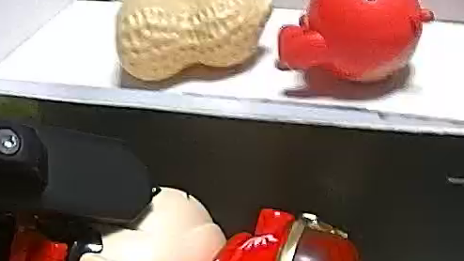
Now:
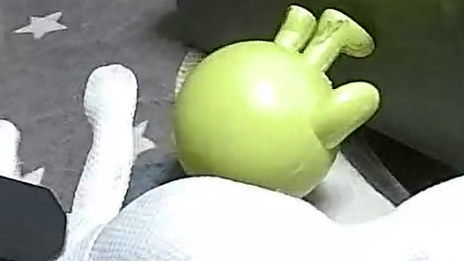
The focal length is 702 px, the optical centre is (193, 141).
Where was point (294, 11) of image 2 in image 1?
out of view
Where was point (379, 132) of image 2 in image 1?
hidden
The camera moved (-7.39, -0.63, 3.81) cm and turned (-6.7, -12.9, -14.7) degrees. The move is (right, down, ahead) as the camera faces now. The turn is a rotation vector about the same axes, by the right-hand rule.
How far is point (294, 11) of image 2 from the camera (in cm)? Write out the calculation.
Same point in image 1: out of view, so can't triangulate
Estimated depth ≈ 21.4 cm
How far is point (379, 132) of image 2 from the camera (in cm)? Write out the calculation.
Same point in image 1: hidden, so can't triangulate
Estimated depth ≈ 23.0 cm
